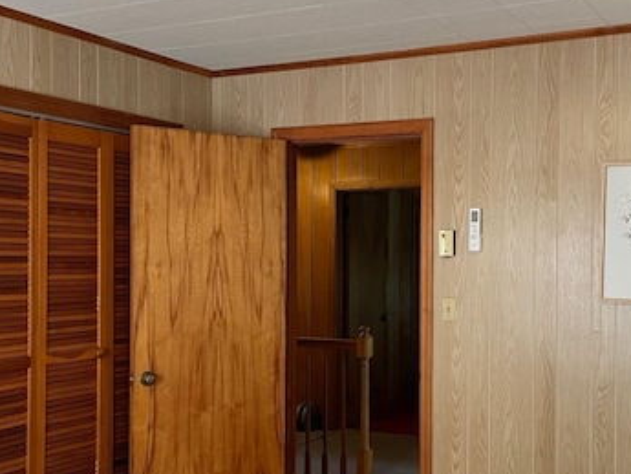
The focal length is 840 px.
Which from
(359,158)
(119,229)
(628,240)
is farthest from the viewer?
(359,158)

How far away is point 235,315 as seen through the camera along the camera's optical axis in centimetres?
414

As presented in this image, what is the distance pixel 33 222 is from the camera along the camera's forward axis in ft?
11.8

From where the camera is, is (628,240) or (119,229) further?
(119,229)

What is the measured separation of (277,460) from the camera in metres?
4.28

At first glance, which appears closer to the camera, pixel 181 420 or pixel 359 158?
pixel 181 420

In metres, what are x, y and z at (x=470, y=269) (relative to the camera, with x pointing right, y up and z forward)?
(0.71, -0.15, 3.81)

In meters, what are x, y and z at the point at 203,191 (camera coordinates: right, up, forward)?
(-0.52, 0.21, 4.07)

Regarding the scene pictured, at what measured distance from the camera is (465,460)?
3799 mm

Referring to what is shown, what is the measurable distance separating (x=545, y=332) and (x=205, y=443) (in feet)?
5.54

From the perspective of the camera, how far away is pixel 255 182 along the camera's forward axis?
422 centimetres

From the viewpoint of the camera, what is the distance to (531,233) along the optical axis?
3655mm

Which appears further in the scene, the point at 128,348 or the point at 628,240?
the point at 128,348

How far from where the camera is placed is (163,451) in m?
3.93

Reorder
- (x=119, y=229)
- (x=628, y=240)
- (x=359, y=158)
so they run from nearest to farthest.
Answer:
1. (x=628, y=240)
2. (x=119, y=229)
3. (x=359, y=158)

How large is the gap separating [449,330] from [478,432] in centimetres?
48

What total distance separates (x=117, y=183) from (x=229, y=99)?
85cm

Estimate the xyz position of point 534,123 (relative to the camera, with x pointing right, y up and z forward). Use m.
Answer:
(0.97, 0.50, 3.66)

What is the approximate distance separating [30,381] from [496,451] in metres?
2.02

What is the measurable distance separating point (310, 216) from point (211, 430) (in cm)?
322

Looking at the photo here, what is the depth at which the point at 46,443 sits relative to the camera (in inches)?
144

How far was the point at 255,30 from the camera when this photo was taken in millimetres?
3687

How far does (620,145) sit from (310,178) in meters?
3.83
